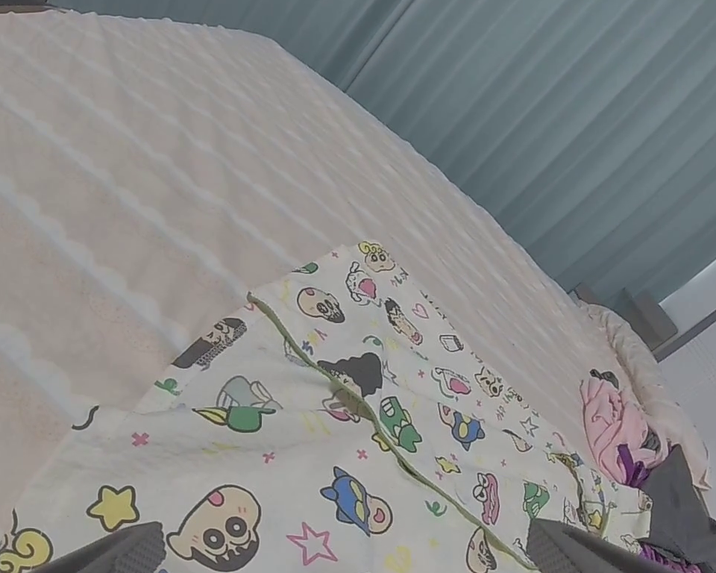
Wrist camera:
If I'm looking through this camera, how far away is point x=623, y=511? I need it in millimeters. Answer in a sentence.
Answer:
Point x=623, y=511 lies at roughly 410 mm from the camera.
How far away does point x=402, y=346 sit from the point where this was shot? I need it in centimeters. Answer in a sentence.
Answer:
The estimated depth of point x=402, y=346 from the camera is 36.8 cm.
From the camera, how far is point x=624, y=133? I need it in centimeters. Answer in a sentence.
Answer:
From the lens, point x=624, y=133 is about 131.4 cm away.
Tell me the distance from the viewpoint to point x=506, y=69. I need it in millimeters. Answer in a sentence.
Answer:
Along the camera's viewing axis, point x=506, y=69 is 1312 mm out.
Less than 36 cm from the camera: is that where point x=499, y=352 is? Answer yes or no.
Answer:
no
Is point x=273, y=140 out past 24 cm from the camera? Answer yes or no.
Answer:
yes
